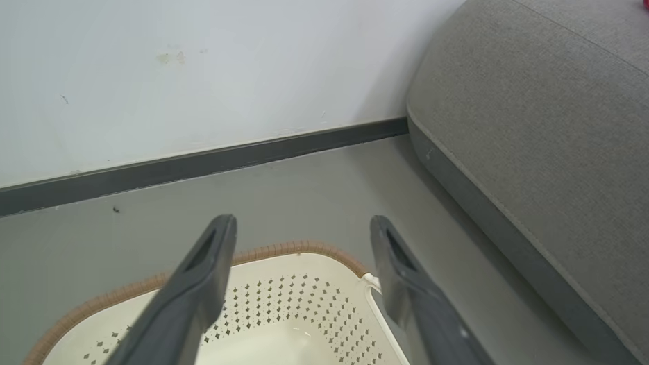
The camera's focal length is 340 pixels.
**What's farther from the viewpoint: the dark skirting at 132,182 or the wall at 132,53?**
dark skirting

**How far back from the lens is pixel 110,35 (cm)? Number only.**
36.0

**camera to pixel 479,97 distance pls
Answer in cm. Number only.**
47.2

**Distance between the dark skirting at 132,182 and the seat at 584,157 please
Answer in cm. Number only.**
58.5

